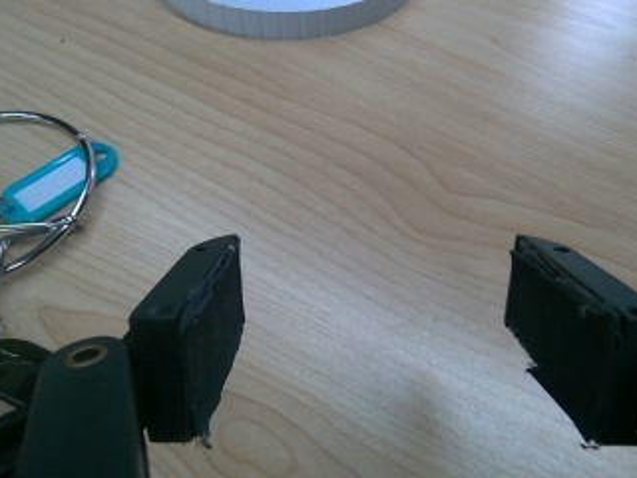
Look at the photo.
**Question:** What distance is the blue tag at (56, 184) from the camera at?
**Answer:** The distance from the camera to the blue tag at (56, 184) is 177 millimeters.

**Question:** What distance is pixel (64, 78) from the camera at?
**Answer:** The distance from the camera to pixel (64, 78) is 214 millimeters.

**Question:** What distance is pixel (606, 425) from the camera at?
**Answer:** The distance from the camera to pixel (606, 425) is 69 millimeters.

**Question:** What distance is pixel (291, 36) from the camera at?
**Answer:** The distance from the camera to pixel (291, 36) is 230 millimeters.

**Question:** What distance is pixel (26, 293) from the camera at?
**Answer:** The distance from the camera to pixel (26, 293) is 156 millimeters.

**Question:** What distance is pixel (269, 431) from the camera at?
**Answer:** The distance from the camera to pixel (269, 431) is 133 millimeters.

